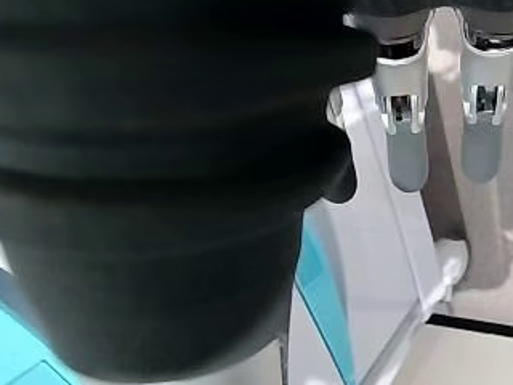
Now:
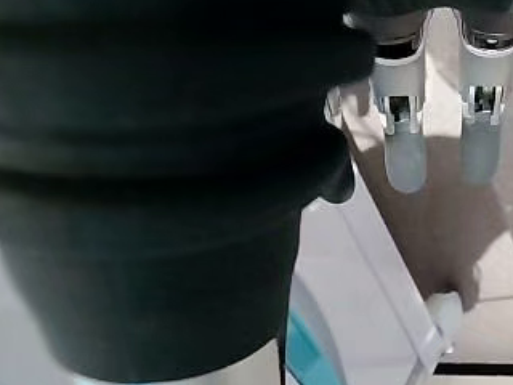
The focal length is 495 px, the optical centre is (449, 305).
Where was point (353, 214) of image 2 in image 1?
[379, 132]
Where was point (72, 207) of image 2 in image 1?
on the gripper
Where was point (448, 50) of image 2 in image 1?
out of view
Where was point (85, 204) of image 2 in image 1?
on the gripper
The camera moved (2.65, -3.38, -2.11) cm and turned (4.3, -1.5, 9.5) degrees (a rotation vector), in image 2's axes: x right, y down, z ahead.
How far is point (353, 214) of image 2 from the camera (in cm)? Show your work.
Same point in image 1: (379, 132)
Lens distortion: small
With the camera's turn undone = (379, 132) rotated by (-4.3, 1.5, -9.5) degrees = (370, 186)
Shift in y = 186 - 214 = -28 px
Pixels from centre = 186 - 305 = -119 px
Depth = (focal length · move down - pixels from centre · move ahead) / shift = (495 · (-3.38) - (-119) · (-2.11)) / (-28) = (-1673.1 - 251.09) / (-28) = -1924.19 / (-28) = 68.7 cm
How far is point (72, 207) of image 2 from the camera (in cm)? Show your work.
Same point in image 1: it moves with the camera, so can't triangulate
Depth ≈ 5.0 cm
